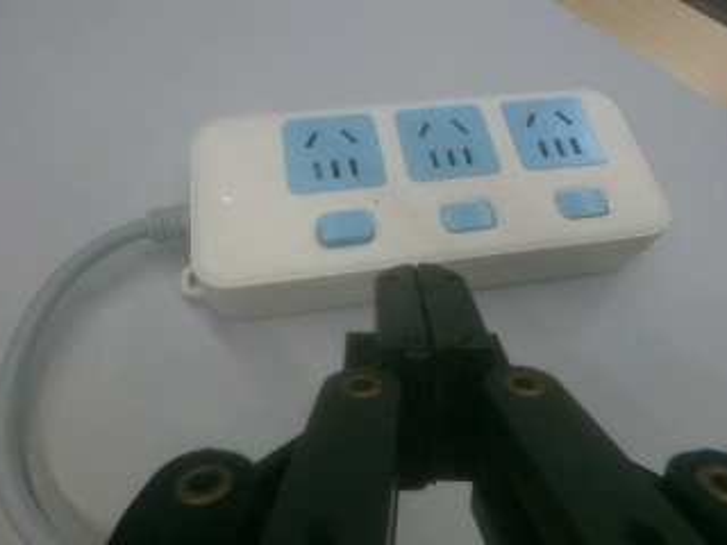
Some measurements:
<question>What depth does the camera see the surface at (42,493) at? No need to be exact.</question>
<answer>15 cm</answer>
<question>Camera distance of the surface at (548,151)? No need to be exact.</question>
<answer>18 cm</answer>
<question>Please determine how far apart the surface at (228,294) and the surface at (132,337) are. No need to be exact.</question>
<answer>5 cm</answer>
<question>Looking at this photo, what's the depth of the surface at (132,337)? No need to be exact.</question>
<answer>18 cm</answer>
<question>Camera-to-surface at (117,280) range? No need to be exact.</question>
<answer>18 cm</answer>
<question>What distance is the surface at (228,294) from the camera at? No need to be exact.</question>
<answer>16 cm</answer>
<question>Estimate the camera's range to the surface at (689,323). No need to be exact.</question>
<answer>19 cm</answer>
